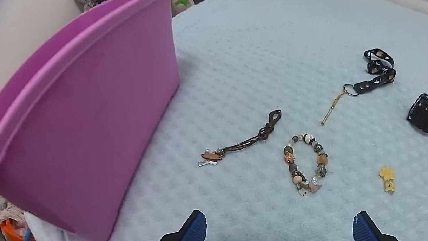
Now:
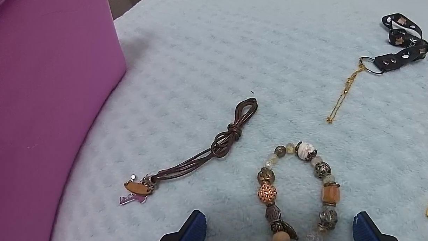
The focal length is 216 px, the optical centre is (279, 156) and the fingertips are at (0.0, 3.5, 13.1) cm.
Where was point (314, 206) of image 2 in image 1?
[314, 165]
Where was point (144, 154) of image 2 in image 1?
[212, 139]
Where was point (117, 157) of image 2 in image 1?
[191, 140]
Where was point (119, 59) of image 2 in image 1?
[175, 76]
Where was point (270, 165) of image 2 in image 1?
[290, 145]
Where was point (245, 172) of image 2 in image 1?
[276, 149]
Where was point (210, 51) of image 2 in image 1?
[245, 76]
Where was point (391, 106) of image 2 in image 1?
[361, 116]
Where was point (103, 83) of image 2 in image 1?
[166, 93]
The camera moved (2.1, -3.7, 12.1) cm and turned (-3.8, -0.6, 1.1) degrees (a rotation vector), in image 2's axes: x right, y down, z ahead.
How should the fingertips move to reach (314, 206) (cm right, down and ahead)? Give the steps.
Match in image 1: (314, 165)
Lens distortion: small
Corrected for the turn = (314, 165) rotated by (3.8, 0.6, -1.1) degrees = (316, 150)
Disparity in y = 150 − 206 = -56 px
Pixels from centre = 150 − 156 = -6 px
Depth = (focal length × move down − pixels from centre × move ahead) / disparity = (216 × (-3.7) − (-6) × 12.1) / (-56) = (-799.2 − (-72.6)) / (-56) = -726.6 / (-56) = 13.0 cm
Right of the camera = (x − centre x) × depth / focal length = (314 − 279) × 13.0 / 216 = 2.1 cm
Down from the camera = (y − centre y) × depth / focal length = (206 − 156) × 13.0 / 216 = 3.0 cm
From the fingertips = (right, down, depth) − fingertips = (2.1, 3.0, 13.0) − (0.0, 3.5, 13.1) = (2.1, -0.5, -0.1) cm
Would closing now pinch that exact spot? maybe
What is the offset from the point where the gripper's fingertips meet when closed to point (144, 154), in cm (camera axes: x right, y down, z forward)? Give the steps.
Match in image 1: (212, 139)
Lens distortion: too large to triangulate
Estimated depth ≈ 14.4 cm
Right of the camera ≈ -10.5 cm
Down from the camera ≈ -0.2 cm
From the fingertips = (right, down, depth) − fingertips = (-10.5, -0.2, 14.4) − (0.0, 3.5, 13.1) = (-10.5, -3.7, 1.3) cm
Would closing now pinch that exact spot? no
